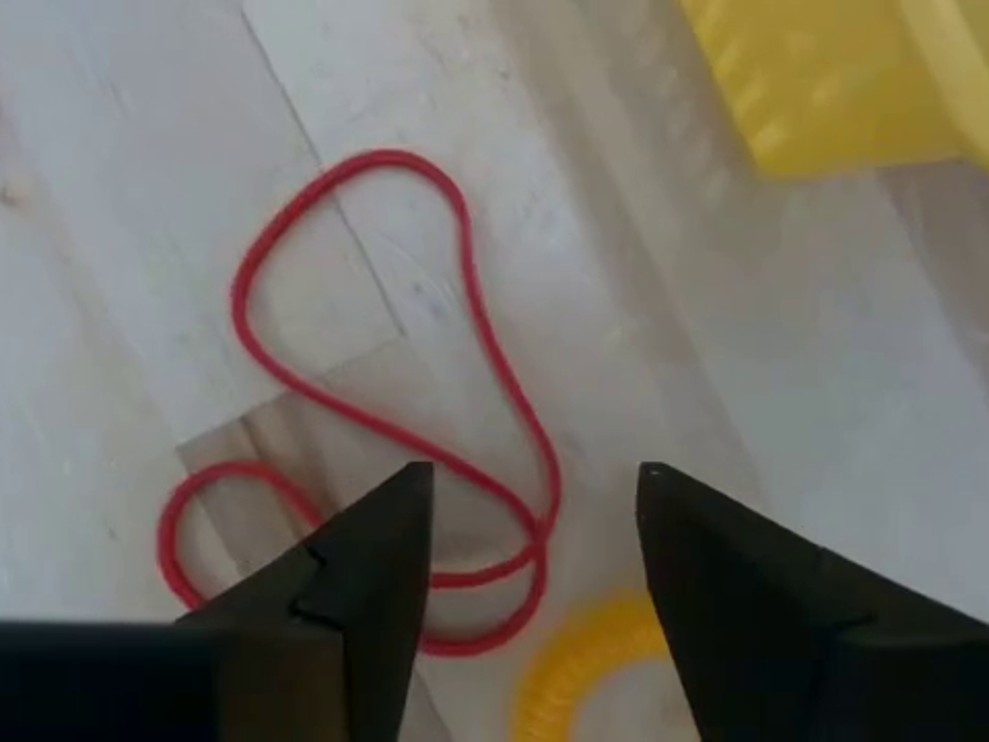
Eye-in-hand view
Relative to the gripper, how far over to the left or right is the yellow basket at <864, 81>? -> About 3.4 cm right, I think.
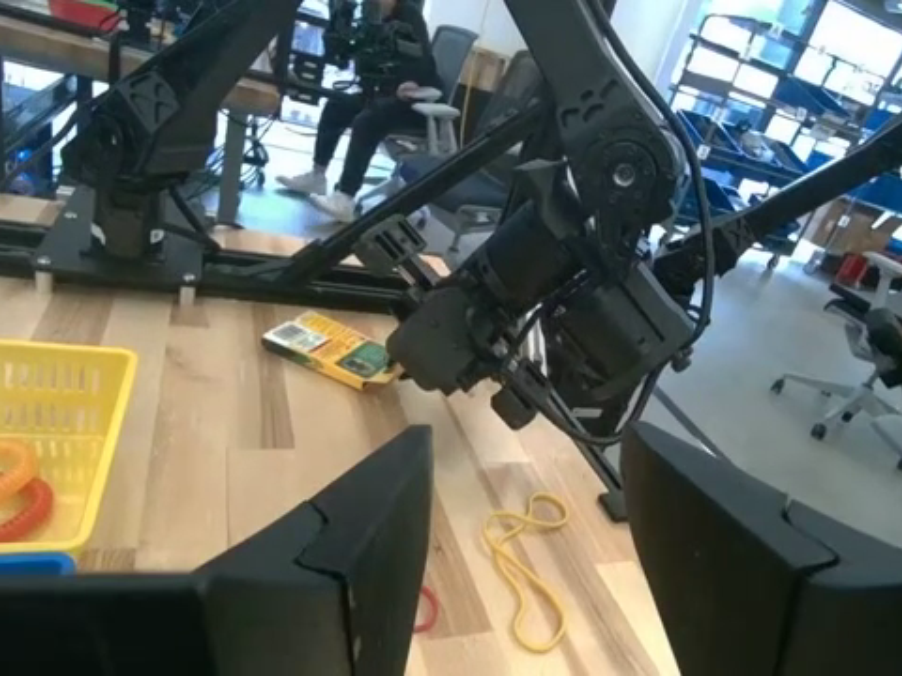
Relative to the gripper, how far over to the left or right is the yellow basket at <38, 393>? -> About 26.4 cm left, I think.
